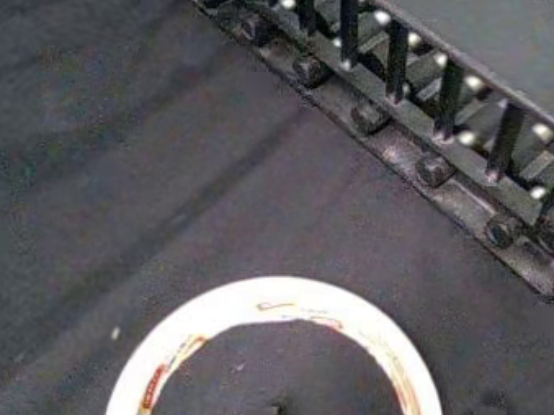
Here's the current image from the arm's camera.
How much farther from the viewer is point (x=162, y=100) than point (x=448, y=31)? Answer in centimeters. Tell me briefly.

Subtracting the depth of point (x=448, y=31) from that of point (x=162, y=100) gives 11.9 centimeters.

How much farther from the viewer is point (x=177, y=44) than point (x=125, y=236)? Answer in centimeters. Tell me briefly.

Subtracting the depth of point (x=125, y=236) from that of point (x=177, y=44) gives 5.2 centimeters.

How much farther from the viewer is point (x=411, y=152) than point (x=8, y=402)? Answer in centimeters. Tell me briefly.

Subtracting the depth of point (x=8, y=402) from that of point (x=411, y=152) gives 3.0 centimeters.

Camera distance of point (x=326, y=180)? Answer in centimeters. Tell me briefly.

In camera coordinates, point (x=326, y=180) has a depth of 23.2 centimeters.

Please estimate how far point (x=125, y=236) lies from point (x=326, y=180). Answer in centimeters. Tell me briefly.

The Euclidean distance from point (x=125, y=236) to point (x=326, y=180) measures 7.2 centimeters.

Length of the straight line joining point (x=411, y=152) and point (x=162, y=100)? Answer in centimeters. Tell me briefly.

The distance from point (x=411, y=152) to point (x=162, y=100) is 10.1 centimeters.

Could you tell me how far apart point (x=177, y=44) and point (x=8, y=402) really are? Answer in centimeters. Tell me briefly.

The estimated distance from point (x=8, y=402) to point (x=177, y=44) is 15.5 centimeters.

